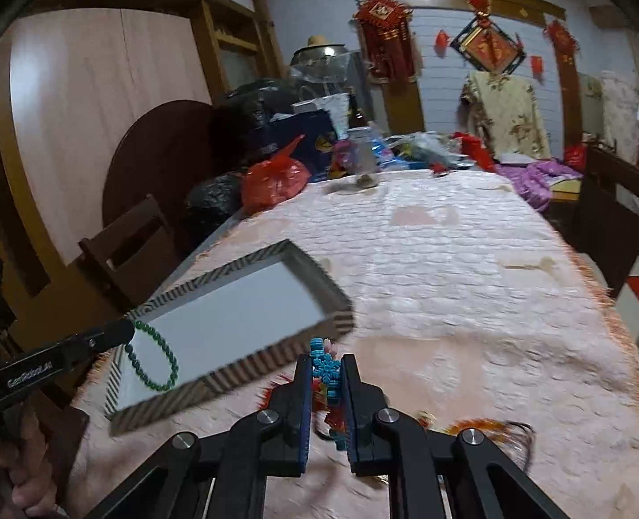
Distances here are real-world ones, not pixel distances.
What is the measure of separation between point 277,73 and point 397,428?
114.30 inches

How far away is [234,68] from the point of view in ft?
5.922

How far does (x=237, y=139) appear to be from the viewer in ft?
4.541

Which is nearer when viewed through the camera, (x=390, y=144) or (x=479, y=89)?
(x=390, y=144)

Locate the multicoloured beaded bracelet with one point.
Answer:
(327, 371)

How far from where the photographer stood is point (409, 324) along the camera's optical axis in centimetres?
29.4

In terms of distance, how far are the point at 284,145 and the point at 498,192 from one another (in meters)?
0.702

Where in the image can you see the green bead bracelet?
[153,360]

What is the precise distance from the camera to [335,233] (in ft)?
1.774

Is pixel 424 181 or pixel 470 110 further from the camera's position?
pixel 470 110

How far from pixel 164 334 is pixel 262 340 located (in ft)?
0.603

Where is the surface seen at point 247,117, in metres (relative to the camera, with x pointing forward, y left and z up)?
(1.227, 0.361, 0.730)

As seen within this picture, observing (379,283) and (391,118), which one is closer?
(379,283)

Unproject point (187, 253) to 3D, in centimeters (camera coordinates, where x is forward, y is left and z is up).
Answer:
(102.0, 53.2, 3.5)

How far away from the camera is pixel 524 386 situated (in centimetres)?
18.4

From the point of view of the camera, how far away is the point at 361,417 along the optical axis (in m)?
0.069

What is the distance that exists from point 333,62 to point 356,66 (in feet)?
0.562

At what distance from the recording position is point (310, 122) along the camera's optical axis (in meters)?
0.866

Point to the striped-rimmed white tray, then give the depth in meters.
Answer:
[228,325], 0.360 meters

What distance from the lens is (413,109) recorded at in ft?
7.716
